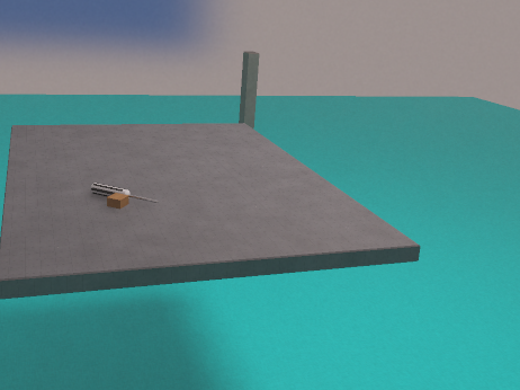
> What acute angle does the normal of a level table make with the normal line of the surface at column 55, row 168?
0 deg.
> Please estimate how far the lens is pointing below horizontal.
19 deg.
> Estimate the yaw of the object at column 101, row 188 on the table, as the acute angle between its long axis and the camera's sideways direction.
21 deg.
